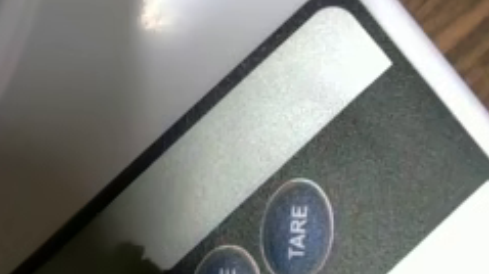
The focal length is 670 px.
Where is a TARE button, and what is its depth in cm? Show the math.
Location: (295, 223)
Edge pixels: (262, 231), (332, 231)
Apparent size = 332 - 262 = 70 px
True size ≈ 1.1 cm
Distance = focal length × true size / apparent size = 670 × 1.1 / 70 = 10.5 cm
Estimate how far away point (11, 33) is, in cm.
9.4
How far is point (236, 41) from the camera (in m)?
0.10
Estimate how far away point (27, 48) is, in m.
0.10
